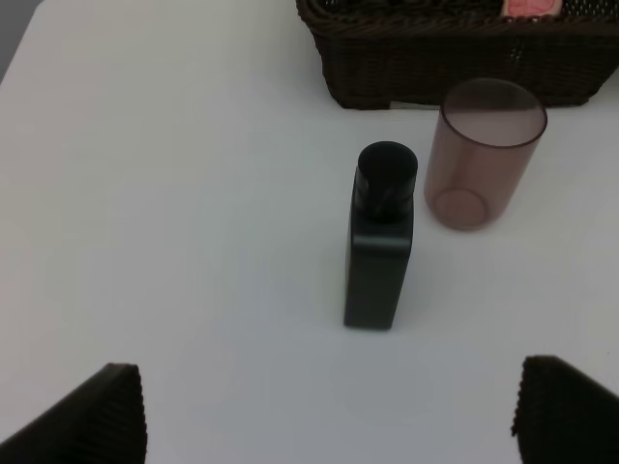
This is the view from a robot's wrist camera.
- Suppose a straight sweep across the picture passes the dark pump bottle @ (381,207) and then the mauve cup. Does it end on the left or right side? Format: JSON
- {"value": "right"}
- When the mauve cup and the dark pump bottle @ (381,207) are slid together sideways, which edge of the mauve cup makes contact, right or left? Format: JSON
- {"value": "left"}
